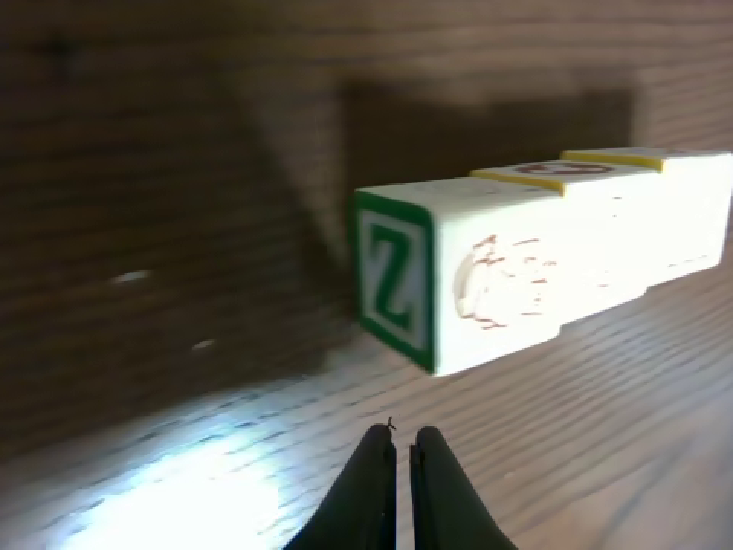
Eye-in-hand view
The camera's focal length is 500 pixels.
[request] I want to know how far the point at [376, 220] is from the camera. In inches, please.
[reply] around 4 in
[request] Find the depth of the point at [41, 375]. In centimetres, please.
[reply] around 8 cm
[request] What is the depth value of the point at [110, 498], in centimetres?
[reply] around 9 cm
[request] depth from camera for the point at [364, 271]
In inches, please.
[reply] around 4 in
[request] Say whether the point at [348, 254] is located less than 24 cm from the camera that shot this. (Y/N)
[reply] Y
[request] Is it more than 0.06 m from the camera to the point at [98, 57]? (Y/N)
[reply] Y
